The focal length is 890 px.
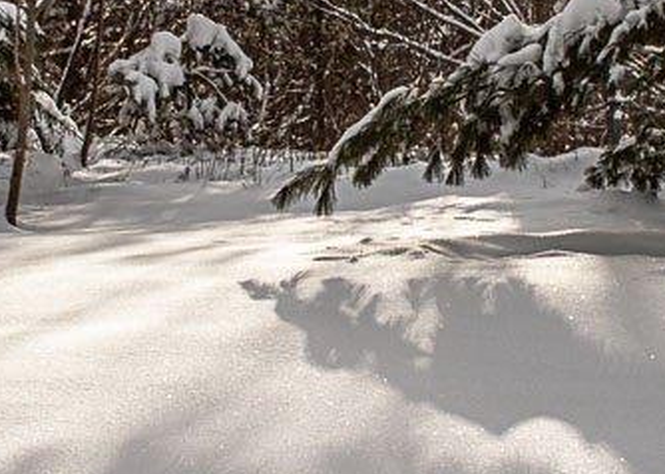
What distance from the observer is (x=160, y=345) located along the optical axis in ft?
6.42

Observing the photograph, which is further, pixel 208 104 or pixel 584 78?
pixel 208 104

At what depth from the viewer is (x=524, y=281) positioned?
8.14 ft

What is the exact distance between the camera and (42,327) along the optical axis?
2.13 m

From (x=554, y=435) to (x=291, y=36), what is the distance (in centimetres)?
1022

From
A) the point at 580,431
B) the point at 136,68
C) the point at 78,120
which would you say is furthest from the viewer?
the point at 78,120

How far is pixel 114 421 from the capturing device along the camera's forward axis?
1.55 meters

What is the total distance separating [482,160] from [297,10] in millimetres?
7631

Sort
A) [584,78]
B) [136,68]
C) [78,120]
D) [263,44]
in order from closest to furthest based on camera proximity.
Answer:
[584,78] < [136,68] < [78,120] < [263,44]

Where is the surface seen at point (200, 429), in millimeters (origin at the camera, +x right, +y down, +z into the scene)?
(-220, 314, 1517)

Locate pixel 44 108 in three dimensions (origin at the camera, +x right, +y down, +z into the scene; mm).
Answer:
(-2281, -1022, 6937)

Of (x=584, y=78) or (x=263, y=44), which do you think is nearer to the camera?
(x=584, y=78)

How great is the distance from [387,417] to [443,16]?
21.7ft

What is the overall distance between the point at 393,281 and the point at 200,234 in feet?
5.91

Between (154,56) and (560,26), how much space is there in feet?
20.2

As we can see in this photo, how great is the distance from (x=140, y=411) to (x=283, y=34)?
9662mm

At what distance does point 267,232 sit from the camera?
4.29 meters

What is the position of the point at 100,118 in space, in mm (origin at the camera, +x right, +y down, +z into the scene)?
(-2925, -1500, 11055)

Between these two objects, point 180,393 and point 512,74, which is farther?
point 512,74

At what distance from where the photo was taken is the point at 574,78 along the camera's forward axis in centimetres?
299

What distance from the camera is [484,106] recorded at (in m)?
3.06

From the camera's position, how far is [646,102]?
7.13 meters

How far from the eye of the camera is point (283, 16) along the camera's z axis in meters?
10.2
